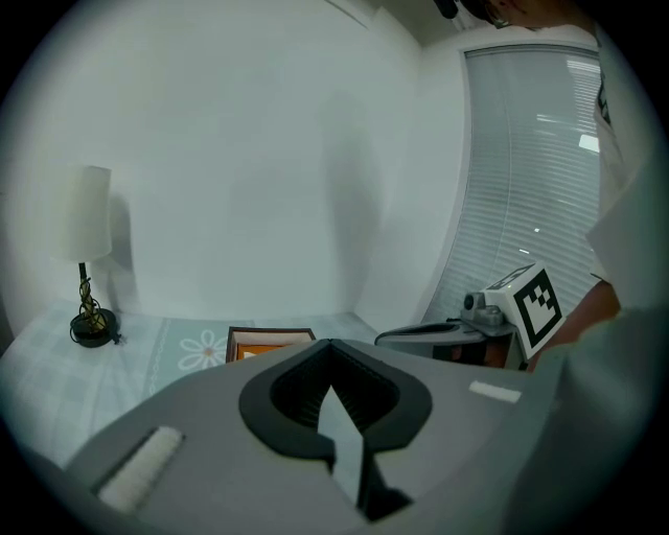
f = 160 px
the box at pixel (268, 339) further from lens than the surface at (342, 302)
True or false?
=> false
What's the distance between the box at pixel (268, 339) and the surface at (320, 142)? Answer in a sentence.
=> The distance from the box at pixel (268, 339) to the surface at (320, 142) is 575 mm.
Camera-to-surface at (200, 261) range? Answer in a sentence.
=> The depth at the surface at (200, 261) is 344 mm.
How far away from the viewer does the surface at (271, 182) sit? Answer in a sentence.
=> Looking through the camera, the surface at (271, 182) is about 386 mm away.
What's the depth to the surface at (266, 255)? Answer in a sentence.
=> Seen from the camera, the surface at (266, 255) lies at a depth of 447 mm.
